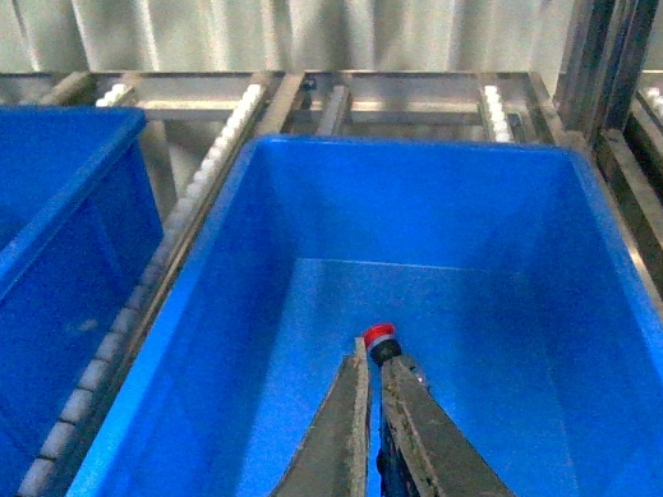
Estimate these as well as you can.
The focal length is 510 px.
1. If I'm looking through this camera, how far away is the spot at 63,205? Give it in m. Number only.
0.46
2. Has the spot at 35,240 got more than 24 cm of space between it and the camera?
yes
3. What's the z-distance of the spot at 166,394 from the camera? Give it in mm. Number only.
340
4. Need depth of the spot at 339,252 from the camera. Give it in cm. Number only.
64
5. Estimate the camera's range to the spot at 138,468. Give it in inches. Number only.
12
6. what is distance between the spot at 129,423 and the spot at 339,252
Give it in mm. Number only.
384
